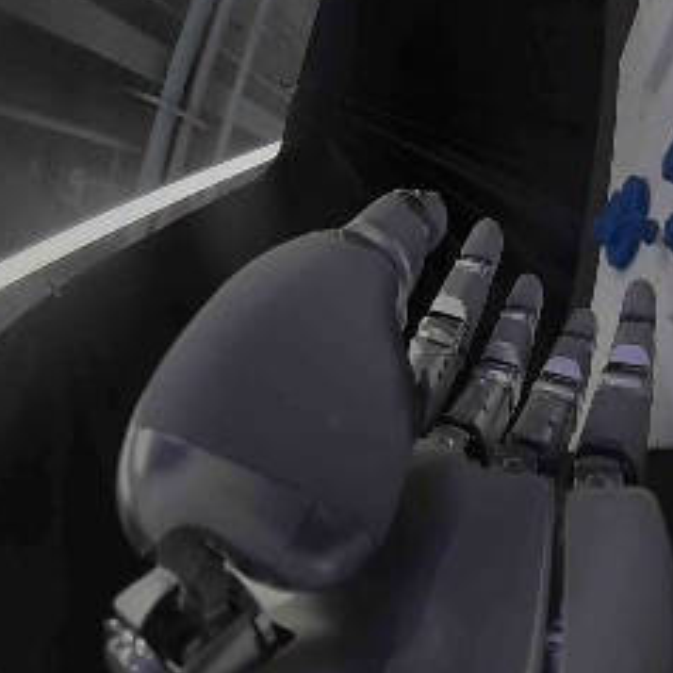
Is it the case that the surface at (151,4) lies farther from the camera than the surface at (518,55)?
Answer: Yes
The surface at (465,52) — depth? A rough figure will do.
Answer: About 1.1 m
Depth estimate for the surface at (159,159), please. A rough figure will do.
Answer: About 2.0 m
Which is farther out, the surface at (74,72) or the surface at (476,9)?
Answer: The surface at (74,72)
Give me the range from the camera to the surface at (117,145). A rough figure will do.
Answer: About 2.1 m
